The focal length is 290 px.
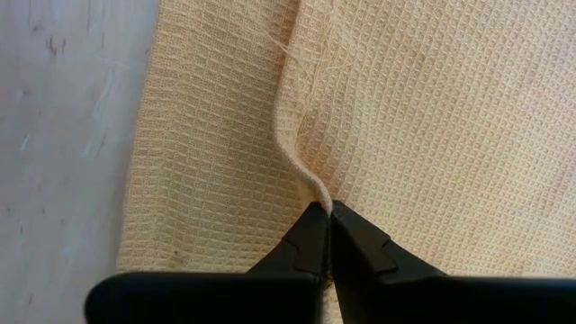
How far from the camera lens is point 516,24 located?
0.124 meters

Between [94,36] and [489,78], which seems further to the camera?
[489,78]

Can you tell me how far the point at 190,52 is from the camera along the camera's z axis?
95 mm

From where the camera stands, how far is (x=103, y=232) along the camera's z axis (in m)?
0.107

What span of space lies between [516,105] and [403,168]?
0.063m

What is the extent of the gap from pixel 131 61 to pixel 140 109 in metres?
0.016

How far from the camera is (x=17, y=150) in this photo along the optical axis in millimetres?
94

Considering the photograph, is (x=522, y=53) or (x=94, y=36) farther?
(x=522, y=53)

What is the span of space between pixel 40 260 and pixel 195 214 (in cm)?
5.8

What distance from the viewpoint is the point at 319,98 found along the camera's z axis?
10.8cm

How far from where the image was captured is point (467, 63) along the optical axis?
122 millimetres

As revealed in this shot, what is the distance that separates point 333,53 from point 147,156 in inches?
2.96

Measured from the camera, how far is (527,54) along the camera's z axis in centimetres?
12.9

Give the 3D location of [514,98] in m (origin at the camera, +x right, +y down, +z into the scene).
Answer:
(0.102, -0.031, 0.131)

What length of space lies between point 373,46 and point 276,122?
4.7 centimetres

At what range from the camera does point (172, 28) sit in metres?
0.093

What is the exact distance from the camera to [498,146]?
0.134m

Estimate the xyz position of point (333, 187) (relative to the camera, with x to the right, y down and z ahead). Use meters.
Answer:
(0.017, 0.009, 0.115)

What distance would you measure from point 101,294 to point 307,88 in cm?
8.8

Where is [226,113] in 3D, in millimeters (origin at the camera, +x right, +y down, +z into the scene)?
(-23, -18, 103)
